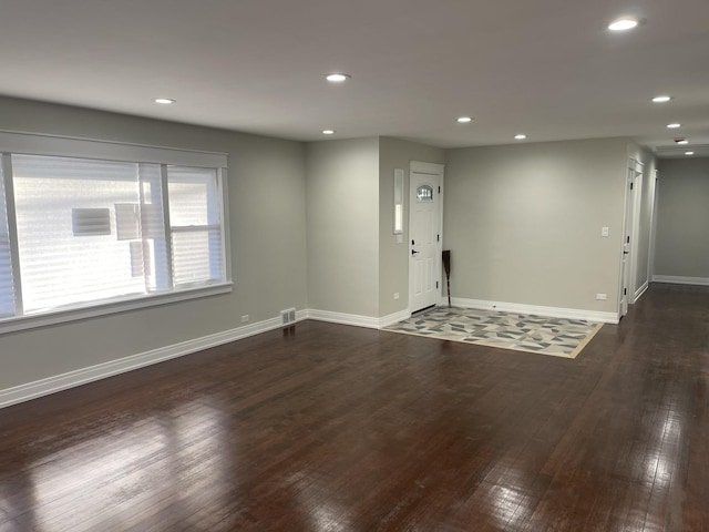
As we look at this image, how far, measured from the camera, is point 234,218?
18.8 ft

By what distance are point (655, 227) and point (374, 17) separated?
30.2ft

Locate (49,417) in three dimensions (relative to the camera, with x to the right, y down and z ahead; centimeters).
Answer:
(-225, 112, 367)

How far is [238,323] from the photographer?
588 centimetres

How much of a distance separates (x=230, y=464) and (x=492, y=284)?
5.22 m

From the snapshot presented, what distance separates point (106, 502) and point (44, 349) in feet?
6.70

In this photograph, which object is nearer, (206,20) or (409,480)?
(206,20)

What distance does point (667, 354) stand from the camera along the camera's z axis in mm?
5078

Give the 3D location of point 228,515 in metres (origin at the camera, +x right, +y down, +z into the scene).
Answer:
(-0.62, 1.23, 2.46)

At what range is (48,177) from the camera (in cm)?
408

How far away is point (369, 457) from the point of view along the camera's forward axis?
3.04m

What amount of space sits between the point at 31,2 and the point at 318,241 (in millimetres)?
4767

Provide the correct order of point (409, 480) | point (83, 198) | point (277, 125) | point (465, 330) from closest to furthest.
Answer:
point (409, 480)
point (83, 198)
point (277, 125)
point (465, 330)

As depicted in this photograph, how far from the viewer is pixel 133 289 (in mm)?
4801

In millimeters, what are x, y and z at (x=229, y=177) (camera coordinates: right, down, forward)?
(-1405, -993, 5609)

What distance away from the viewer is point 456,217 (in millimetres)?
7480

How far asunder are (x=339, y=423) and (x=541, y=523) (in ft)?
5.00

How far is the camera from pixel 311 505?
253 cm

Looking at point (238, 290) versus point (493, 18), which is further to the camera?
point (238, 290)

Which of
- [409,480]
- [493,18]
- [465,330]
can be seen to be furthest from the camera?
[465,330]

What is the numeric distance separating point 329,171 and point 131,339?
3.15 metres

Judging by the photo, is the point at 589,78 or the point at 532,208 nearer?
the point at 589,78

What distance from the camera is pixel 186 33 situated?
7.84 feet
